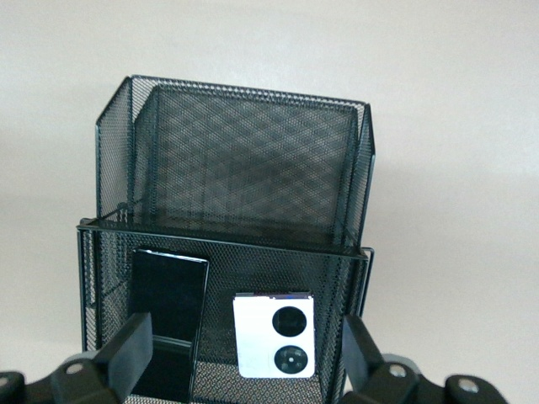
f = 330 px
| object width the lilac-white phone at x=274, y=335 | 2.9 inches |
| distance the long black phone at x=168, y=306 to the lilac-white phone at x=274, y=335 | 4.0 inches |
| lens-to-long black phone at x=168, y=306 distance | 11.9 inches |
